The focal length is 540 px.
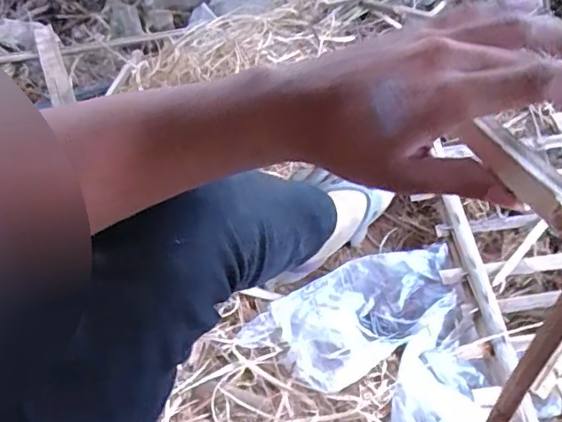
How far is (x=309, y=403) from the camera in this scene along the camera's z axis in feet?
2.233

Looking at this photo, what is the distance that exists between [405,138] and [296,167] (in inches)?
22.71

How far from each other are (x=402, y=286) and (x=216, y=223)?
506mm

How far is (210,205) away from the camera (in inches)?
13.67

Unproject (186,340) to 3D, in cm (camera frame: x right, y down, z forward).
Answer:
(-6.7, 9.1, 38.0)

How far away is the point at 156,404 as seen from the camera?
39.2 centimetres

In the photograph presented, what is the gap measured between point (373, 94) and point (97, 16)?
0.941 m

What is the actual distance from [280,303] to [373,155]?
0.504 meters

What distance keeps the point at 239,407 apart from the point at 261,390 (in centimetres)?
3.4

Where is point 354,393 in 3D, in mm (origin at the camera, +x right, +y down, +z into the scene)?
(95, 236, 701)

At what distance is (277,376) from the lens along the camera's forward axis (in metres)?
0.707

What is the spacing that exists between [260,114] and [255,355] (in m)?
0.494

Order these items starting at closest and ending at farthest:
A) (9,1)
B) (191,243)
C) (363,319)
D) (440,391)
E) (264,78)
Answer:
(264,78)
(191,243)
(440,391)
(363,319)
(9,1)

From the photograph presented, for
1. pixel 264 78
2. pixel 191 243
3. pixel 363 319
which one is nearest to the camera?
pixel 264 78

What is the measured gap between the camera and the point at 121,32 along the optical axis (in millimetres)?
978

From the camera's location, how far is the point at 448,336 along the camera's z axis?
746 millimetres

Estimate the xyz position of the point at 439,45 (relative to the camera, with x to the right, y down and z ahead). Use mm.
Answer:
(75, -78, 254)

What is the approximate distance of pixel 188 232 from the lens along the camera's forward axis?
0.340 m

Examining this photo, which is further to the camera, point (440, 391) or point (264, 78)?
point (440, 391)

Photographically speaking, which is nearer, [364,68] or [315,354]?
[364,68]

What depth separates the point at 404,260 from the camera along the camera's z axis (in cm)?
80.6

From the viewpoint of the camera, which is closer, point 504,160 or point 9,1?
point 504,160

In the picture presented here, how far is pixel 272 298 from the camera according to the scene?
77.7 centimetres
